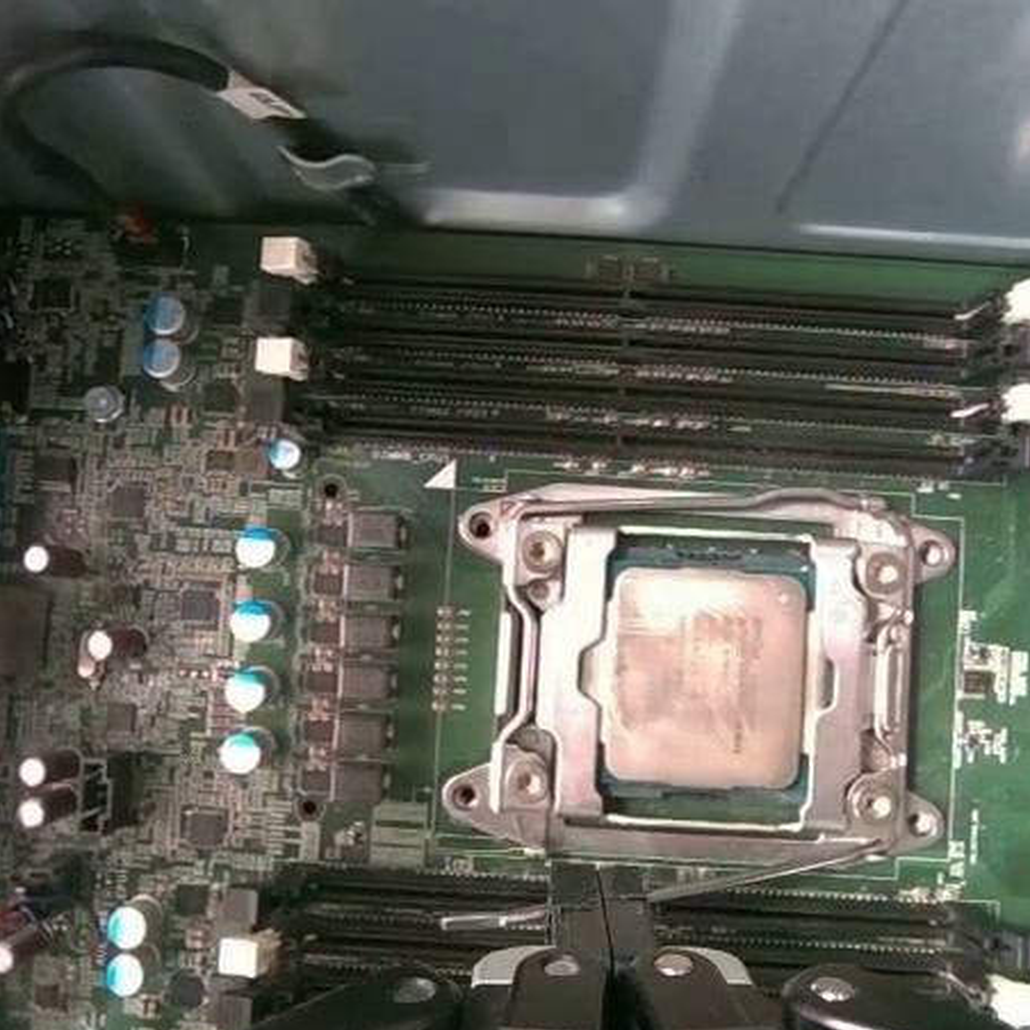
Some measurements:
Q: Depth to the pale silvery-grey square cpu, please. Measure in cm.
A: approx. 18.0 centimeters
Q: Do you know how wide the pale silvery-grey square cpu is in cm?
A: approx. 4.3 centimeters
